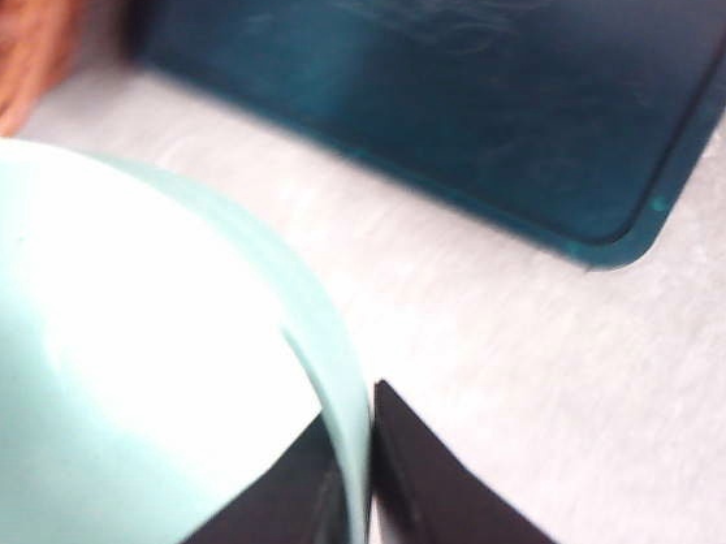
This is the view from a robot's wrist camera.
1. How far is the surface at (202, 292) from where the picture was taken? I need it in mm.
About 144 millimetres from the camera.
2. How much is the distance from the surface at (262, 393) to the surface at (341, 508)? I need it in mm.
Roughly 63 millimetres.
3. What's the spatial distance between the surface at (368, 483) and the surface at (98, 518)? I need it in mm.
Best guess: 84 millimetres.
